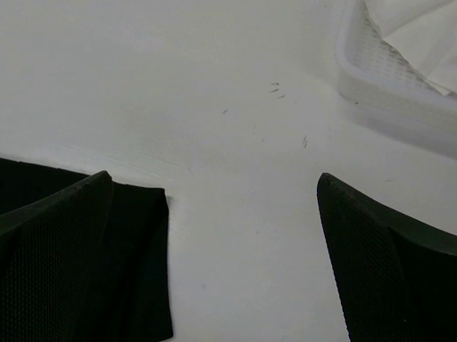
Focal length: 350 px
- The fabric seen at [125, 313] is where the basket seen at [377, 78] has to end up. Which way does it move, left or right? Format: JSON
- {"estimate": "left"}
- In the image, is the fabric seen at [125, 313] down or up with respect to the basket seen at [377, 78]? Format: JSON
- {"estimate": "down"}
